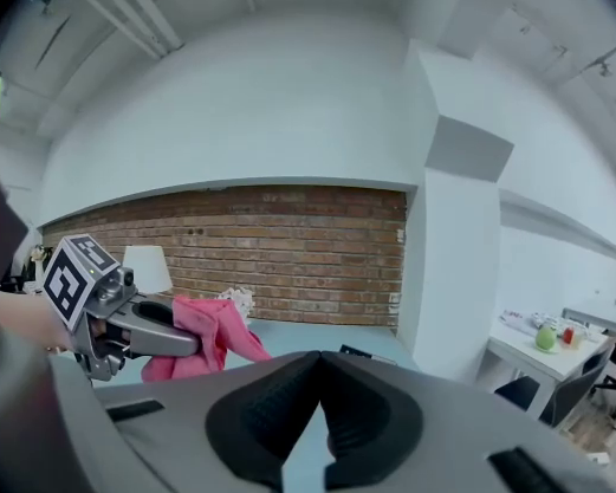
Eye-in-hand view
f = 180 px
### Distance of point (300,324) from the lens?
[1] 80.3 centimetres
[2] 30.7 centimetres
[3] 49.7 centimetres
1

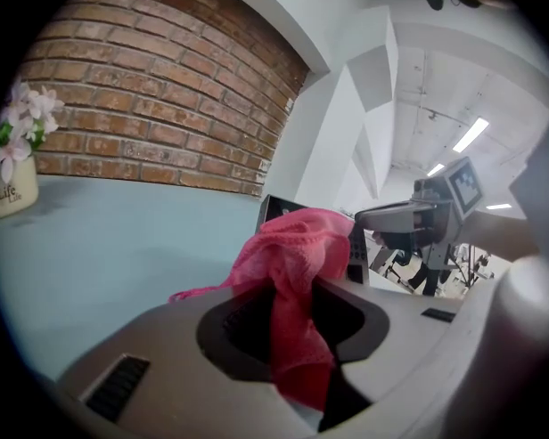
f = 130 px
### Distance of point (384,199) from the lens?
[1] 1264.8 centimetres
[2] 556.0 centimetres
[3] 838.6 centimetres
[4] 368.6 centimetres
4

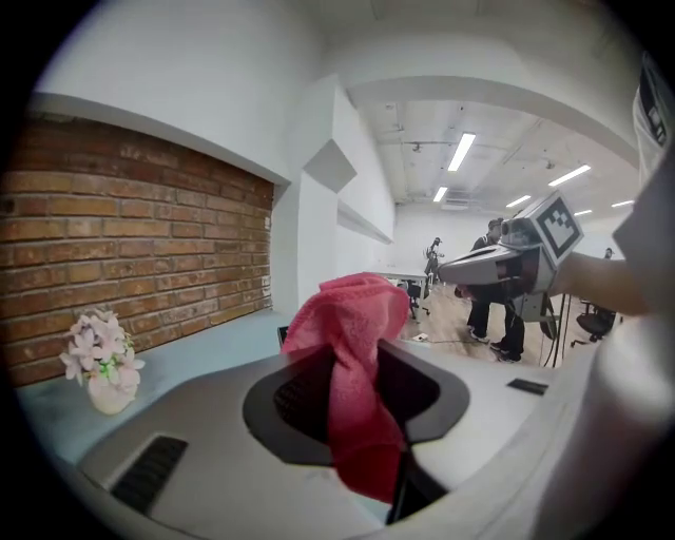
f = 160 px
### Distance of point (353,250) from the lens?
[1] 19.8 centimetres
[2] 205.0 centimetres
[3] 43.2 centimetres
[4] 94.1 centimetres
2

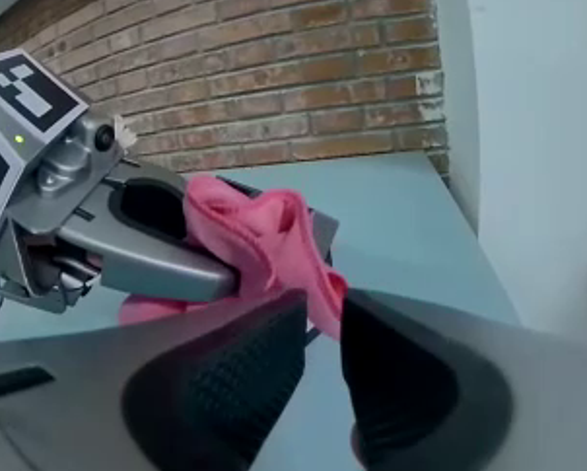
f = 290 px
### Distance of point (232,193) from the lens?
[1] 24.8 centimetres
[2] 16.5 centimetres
2

